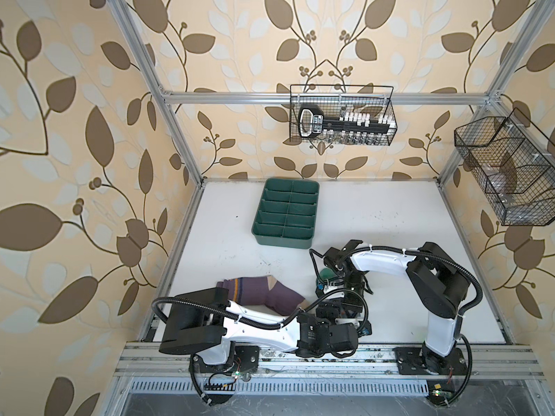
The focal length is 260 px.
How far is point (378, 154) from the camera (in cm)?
114.6
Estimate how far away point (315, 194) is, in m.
1.075
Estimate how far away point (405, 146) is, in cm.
111.8
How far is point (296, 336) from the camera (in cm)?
52.2
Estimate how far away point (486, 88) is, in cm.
91.6
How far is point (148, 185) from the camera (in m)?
0.898
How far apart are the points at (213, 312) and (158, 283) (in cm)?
61.3
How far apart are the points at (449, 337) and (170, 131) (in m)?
1.138
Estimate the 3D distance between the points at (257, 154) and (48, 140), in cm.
69.2
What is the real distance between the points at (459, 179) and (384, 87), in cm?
55.5
